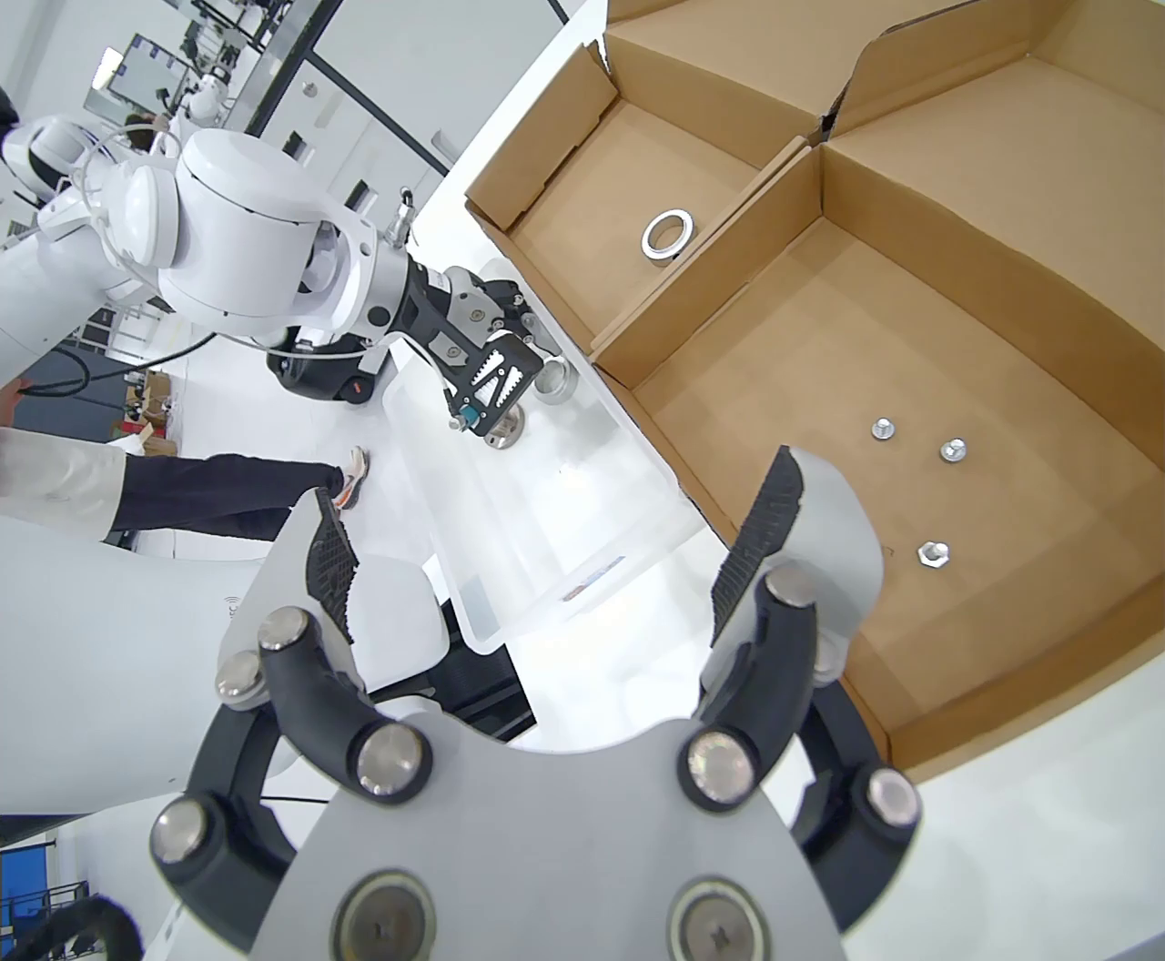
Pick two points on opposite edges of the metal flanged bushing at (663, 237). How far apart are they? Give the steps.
Actual size ~ 5.3 cm
Edge pixels: (645, 256), (689, 212)
Size in pixels = sqrt((689 - 645)**2 + (256 - 212)**2) = 62 px
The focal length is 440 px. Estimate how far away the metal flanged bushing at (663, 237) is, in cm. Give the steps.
Distance = focal length * actual size / size in pixels = 440 * 5.3 / 62 = 37.6 cm
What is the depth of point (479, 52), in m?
0.784
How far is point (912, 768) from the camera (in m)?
0.185
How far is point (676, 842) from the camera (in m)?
0.050
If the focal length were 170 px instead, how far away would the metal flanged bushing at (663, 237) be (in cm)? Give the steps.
Distance = focal length * actual size / size in pixels = 170 * 5.3 / 62 = 14.5 cm
